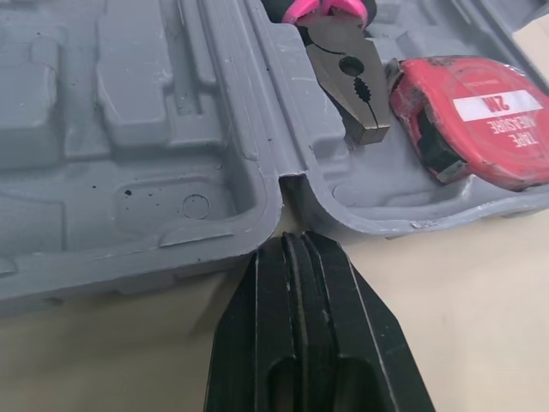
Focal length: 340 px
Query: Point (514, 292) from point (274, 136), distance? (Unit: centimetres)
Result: 9.5 centimetres
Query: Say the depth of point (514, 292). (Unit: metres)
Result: 0.111 metres
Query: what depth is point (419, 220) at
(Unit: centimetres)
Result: 9.5 centimetres
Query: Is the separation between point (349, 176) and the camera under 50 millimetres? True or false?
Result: False
